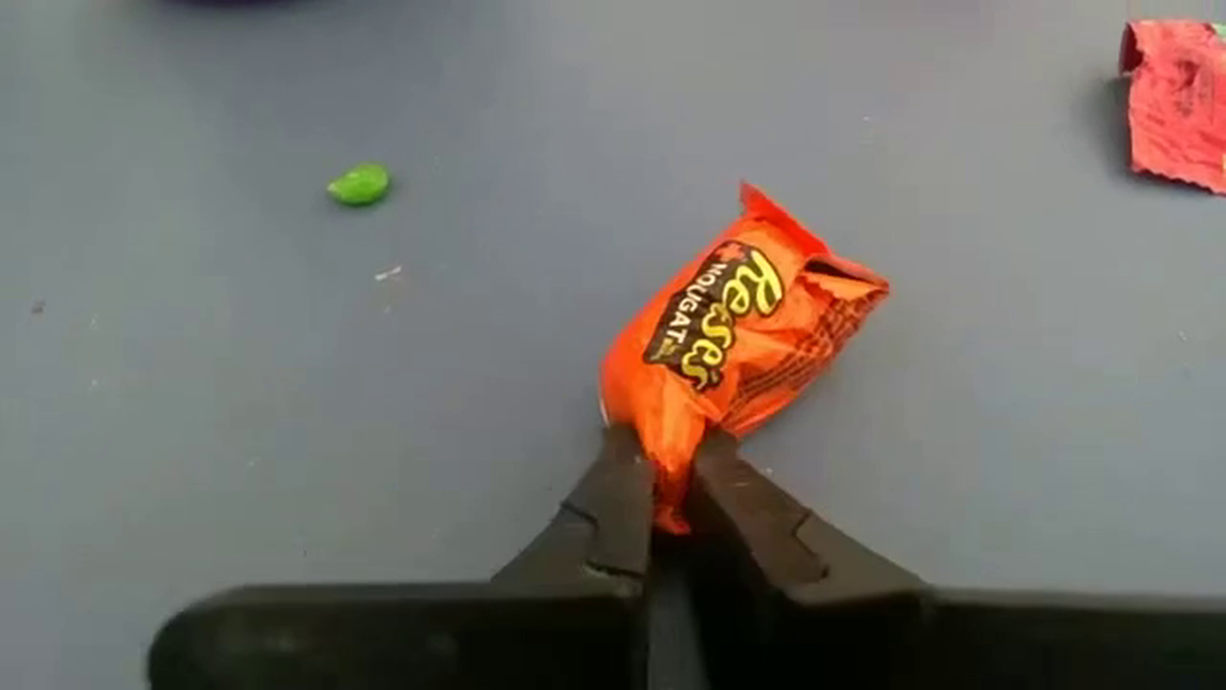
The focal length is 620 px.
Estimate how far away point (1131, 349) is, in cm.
12.8
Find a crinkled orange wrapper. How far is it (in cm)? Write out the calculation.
Pixel: (742, 328)
Opposite edges: (650, 301), (779, 410)
Size in the image = √((779 − 650)² + (410 − 301)²) = 169 px
Physical size ≈ 3.0 cm
Depth = focal length × physical size / size in the image = 620 × 3.0 / 169 = 11.0 cm
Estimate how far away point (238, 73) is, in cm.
19.7
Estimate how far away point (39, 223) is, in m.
0.152
